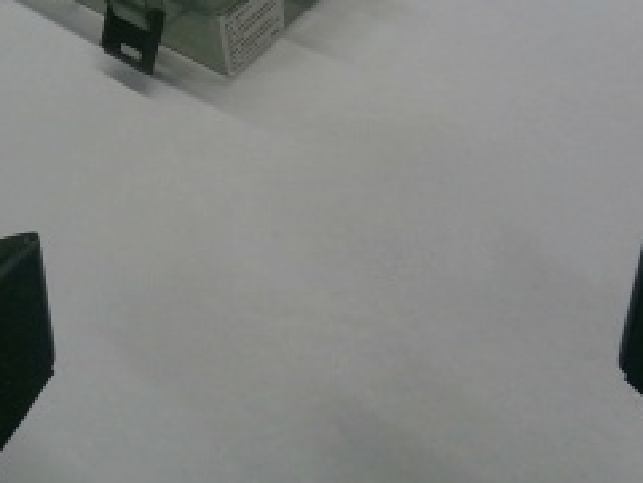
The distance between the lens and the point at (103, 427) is 16.1cm.
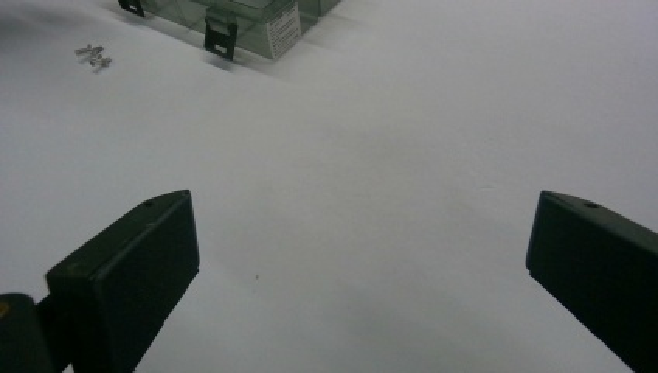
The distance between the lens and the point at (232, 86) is 24.6cm.
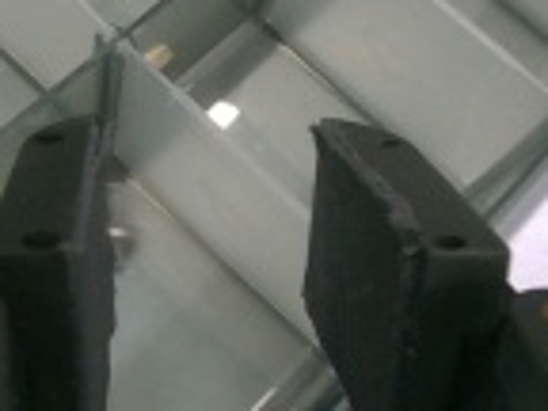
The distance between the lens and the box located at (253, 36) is 19.0cm.
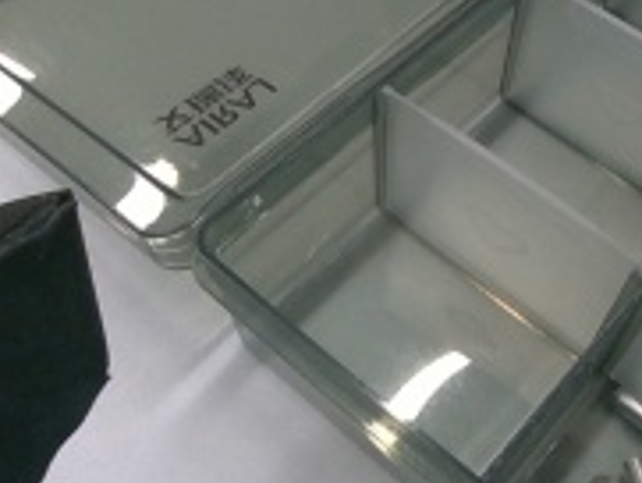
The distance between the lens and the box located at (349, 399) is 12.4cm.
